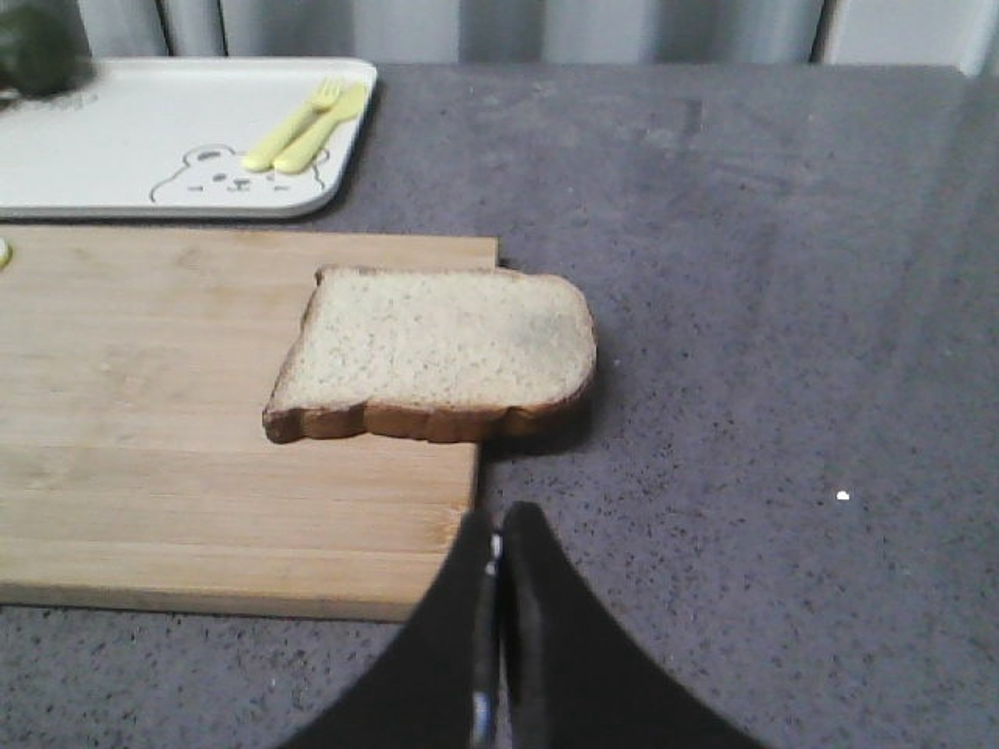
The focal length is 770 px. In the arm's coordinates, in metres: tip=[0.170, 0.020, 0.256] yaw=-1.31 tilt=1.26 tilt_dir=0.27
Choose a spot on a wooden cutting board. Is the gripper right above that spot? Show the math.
Wooden cutting board: pixel (150, 498)
Where the gripper would land: below the picture
Error right in the picture: about -0.143 m
Error up in the picture: about 0.130 m
Picture right, in the arm's axes = (cos(yaw), sin(yaw)) = (cos(-1.31), sin(-1.31)) = (0.258, -0.966)
Picture up, in the arm's axes = (-sin(yaw), cos(yaw)) = (0.966, 0.258)
Move = error right * picture right + error up * picture up = -0.143 * (0.258, -0.966) + 0.130 * (0.966, 0.258) = (0.089, 0.172) m
New position = tip + move = (0.170, 0.020) + (0.089, 0.172) = (0.259, 0.192) m
Distance to move = sqrt(0.089^2 + 0.172^2) = 0.194 m
Lined up (within 0.02 m)? 0.194 >= 0.02, so no
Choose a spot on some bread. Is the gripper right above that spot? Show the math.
Bread: pixel (417, 354)
Where the gripper would land: below the picture
Error right in the picture: about -0.043 m
Error up in the picture: about 0.195 m
Picture right, in the arm's axes = (cos(yaw), sin(yaw)) = (cos(-1.31), sin(-1.31)) = (0.258, -0.966)
Picture up, in the arm's axes = (-sin(yaw), cos(yaw)) = (0.966, 0.258)
Move = error right * picture right + error up * picture up = -0.043 * (0.258, -0.966) + 0.195 * (0.966, 0.258) = (0.177, 0.092) m
New position = tip + move = (0.170, 0.020) + (0.177, 0.092) = (0.347, 0.112) m
Distance to move = sqrt(0.177^2 + 0.092^2) = 0.199 m
Lined up (within 0.02 m)? 0.199 >= 0.02, so no
